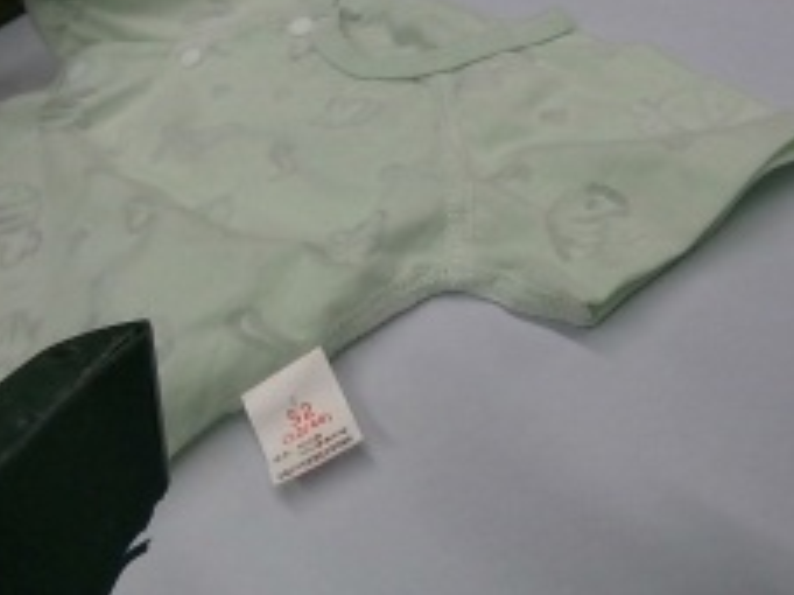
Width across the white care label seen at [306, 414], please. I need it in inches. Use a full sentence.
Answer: In reality, the white care label seen at [306, 414] is 0.8 inches wide.
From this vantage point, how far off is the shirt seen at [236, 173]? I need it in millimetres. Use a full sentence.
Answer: The shirt seen at [236, 173] appears at a camera distance of 226 millimetres.
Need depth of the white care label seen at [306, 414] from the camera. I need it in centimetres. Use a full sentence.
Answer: In this image, the depth of the white care label seen at [306, 414] is roughly 16.3 centimetres.
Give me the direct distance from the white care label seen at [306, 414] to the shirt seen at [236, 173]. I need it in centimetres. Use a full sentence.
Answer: The direct distance between the white care label seen at [306, 414] and the shirt seen at [236, 173] works out to 9.4 centimetres.
